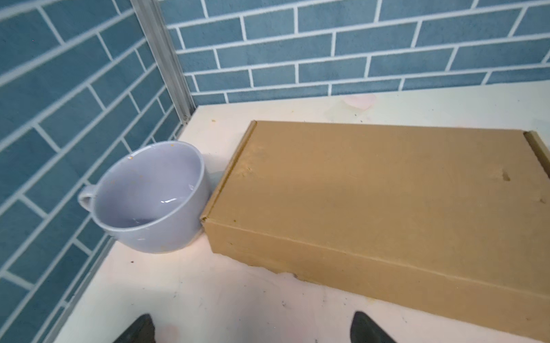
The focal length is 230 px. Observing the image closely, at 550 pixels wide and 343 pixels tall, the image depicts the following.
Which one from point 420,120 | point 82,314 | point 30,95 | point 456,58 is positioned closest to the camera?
point 82,314

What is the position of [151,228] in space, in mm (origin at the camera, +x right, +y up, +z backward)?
(-105, -45, -179)

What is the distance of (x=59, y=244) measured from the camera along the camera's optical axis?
25.0 cm

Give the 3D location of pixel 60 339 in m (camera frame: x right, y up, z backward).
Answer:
(-0.209, -0.152, -0.188)

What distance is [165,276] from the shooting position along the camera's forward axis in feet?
0.740

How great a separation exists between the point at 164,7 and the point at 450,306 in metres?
0.551

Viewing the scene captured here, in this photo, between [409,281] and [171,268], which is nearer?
[409,281]

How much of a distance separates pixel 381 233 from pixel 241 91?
1.355 ft

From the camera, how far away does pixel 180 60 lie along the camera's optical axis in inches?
18.66

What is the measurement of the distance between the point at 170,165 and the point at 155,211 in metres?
0.061

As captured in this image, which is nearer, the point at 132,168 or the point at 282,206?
the point at 282,206

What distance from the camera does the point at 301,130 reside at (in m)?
0.291

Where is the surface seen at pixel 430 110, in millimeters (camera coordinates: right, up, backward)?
(231, 83, -382)

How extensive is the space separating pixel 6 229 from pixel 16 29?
195mm

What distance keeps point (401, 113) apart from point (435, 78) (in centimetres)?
12.9

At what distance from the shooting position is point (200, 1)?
1.336 ft

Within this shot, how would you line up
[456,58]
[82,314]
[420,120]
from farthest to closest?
[456,58] > [420,120] > [82,314]

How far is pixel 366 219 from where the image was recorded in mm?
195

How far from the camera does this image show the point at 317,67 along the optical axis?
1.504ft

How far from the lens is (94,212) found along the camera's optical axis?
19.5 cm

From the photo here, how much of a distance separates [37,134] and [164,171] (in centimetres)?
14.2

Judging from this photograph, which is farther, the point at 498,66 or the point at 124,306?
the point at 498,66

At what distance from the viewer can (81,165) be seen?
28.4cm
